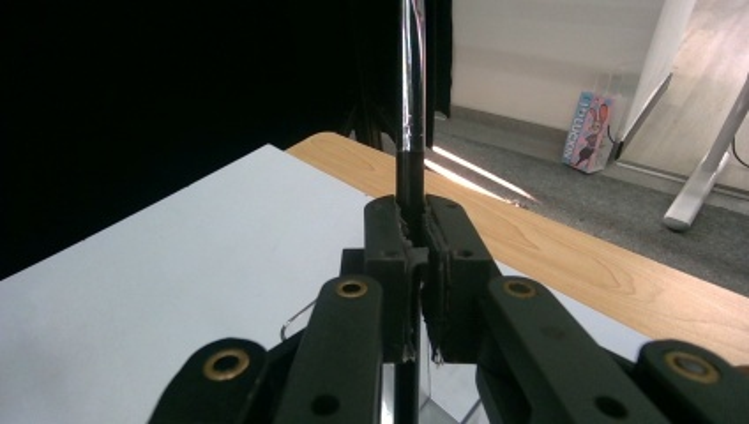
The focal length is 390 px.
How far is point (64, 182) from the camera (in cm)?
71.2
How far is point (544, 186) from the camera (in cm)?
141.6
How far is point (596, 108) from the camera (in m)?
1.312
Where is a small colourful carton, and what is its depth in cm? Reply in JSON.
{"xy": [590, 131], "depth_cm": 135.9}
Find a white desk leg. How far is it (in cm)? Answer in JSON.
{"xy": [705, 166], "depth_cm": 130.9}
